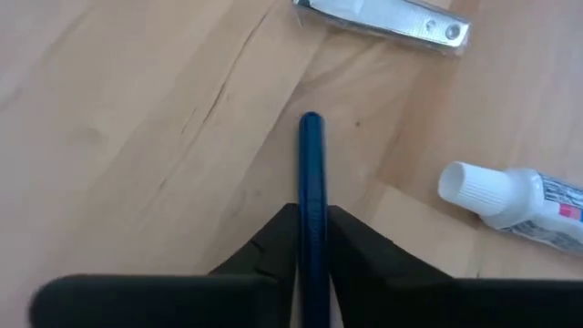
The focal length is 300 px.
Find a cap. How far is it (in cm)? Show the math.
Position in the image: (475, 186)
Edges: (471, 210), (481, 166)
Span in pixels = sqrt((481 - 471)^2 + (210 - 166)^2) = 45 px
True span: about 1.6 cm
Depth = focal length * true span / span in pixels = 300 * 1.6 / 45 = 10.7 cm
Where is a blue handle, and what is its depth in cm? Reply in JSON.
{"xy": [314, 282], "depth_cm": 9.1}
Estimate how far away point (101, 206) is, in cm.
10.1
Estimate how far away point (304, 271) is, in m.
0.092
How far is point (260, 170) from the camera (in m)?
0.110
